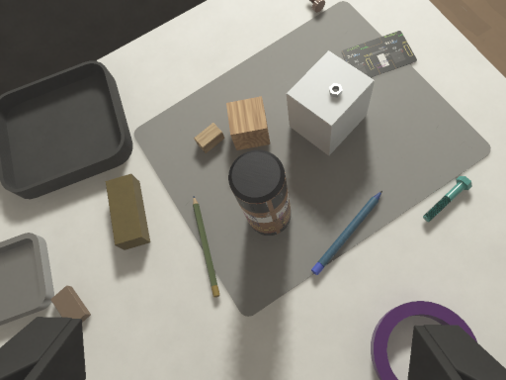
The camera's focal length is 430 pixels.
Along the approach direction, how far must the gripper still advance to reach the nut?
39.1 cm
how much do we shift the wrist sideways to center the fingers on the pen near column 346, row 234
Right 10.8 cm
Determine whether the gripper is lined up with the pencil near column 206, row 248 to a tolerance of 5 cm. Answer yes or no.
No
Estimate the vertical offset, in the tool frame, from the end-effector axis to the block near column 248, row 123.
Up 2.5 cm
Estimate how far the can sits to the left or right of the gripper tips.
Right 0.9 cm
How much does the wrist need to advance for the fingertips to be even with the bolt near column 449, row 197?
37.8 cm
Please state the horizontal and vertical adjustment that aligns the gripper's axis with the nut.
Right 9.3 cm; up 6.7 cm
Would you need to slide right to line up with the bolt near column 449, row 197? Answer yes or no.
Yes
